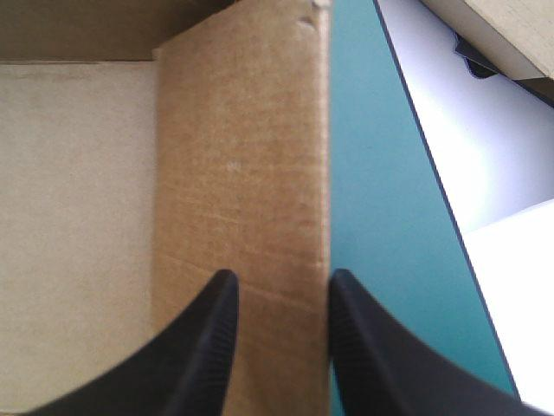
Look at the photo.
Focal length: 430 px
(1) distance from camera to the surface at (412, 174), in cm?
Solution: approx. 22.8 cm
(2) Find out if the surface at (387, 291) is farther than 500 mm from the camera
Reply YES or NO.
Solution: NO
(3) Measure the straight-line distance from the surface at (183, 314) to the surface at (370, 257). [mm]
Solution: approx. 151 mm
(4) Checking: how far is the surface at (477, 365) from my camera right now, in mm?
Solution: approx. 229 mm
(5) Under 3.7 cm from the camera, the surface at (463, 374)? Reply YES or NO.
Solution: NO
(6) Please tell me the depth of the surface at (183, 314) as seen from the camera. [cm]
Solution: approx. 9.3 cm
